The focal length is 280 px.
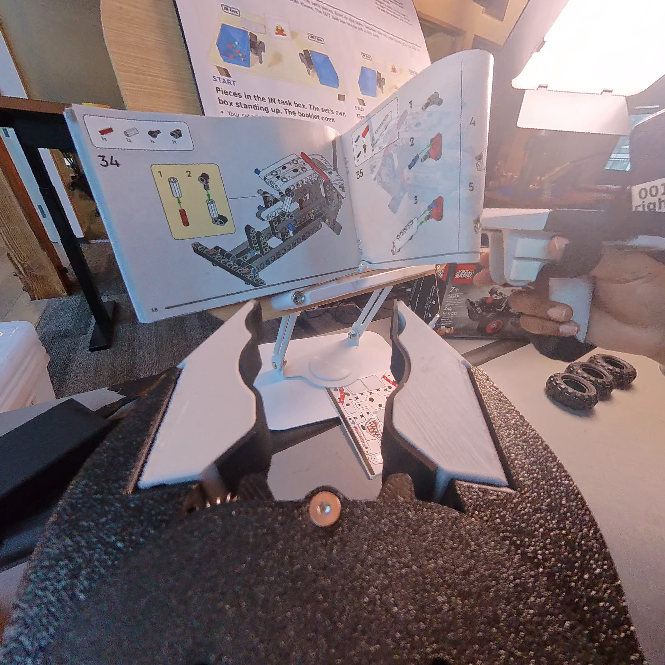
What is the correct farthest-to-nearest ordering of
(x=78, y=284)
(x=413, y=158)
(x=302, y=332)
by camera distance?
(x=78, y=284) > (x=302, y=332) > (x=413, y=158)

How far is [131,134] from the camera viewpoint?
0.558 feet

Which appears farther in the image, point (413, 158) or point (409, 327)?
point (413, 158)

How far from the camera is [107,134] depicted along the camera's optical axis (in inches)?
6.46

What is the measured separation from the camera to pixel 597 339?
0.249 meters

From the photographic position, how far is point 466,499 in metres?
0.058

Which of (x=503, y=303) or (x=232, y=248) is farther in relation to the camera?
(x=503, y=303)

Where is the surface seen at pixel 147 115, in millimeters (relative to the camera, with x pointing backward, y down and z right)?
(-173, -134, -115)

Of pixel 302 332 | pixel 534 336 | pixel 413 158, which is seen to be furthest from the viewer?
pixel 302 332

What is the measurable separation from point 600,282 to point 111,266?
3073mm

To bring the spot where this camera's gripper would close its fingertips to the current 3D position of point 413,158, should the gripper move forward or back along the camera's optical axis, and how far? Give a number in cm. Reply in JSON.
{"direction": "forward", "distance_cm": 4.6}

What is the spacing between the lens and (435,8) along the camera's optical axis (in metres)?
2.918

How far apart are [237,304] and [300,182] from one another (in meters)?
0.112

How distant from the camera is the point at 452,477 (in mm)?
62

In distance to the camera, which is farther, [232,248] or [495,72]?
[495,72]

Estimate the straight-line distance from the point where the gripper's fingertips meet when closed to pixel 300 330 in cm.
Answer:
159.8

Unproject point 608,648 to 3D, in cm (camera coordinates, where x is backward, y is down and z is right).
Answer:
(-4.0, 4.6, 4.0)

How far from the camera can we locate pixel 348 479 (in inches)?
10.72

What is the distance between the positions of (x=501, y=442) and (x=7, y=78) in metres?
3.790

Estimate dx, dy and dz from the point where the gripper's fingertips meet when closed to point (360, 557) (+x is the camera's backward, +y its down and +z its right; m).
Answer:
(0.107, 0.051, 0.005)

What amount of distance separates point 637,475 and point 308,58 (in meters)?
0.518

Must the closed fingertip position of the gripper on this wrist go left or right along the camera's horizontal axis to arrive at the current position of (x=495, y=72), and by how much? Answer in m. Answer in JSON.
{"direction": "right", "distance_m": 0.245}

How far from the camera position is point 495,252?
25.9cm

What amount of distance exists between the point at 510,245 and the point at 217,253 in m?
0.232

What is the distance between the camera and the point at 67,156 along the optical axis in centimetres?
249.8

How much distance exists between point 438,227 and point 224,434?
0.190 meters

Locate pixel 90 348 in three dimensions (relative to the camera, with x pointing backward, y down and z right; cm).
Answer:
(-142.3, 8.0, -123.4)
